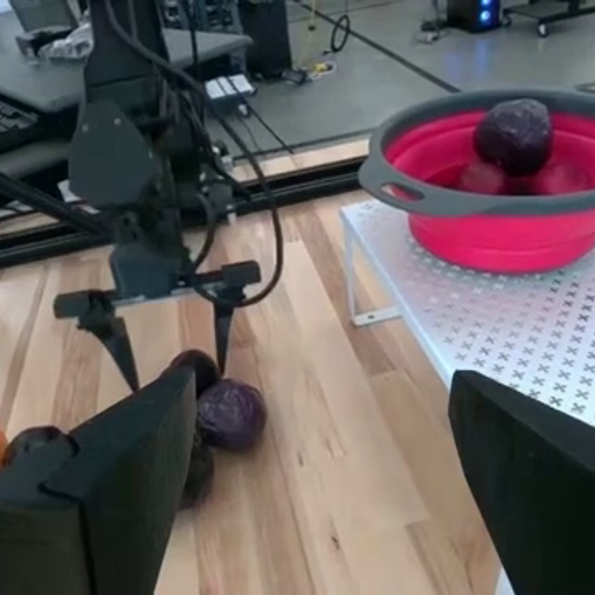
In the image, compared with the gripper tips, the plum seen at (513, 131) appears higher.
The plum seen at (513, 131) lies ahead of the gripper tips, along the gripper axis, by 13.1 inches.
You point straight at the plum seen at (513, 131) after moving 6.8 inches to the right and 1.3 inches up.
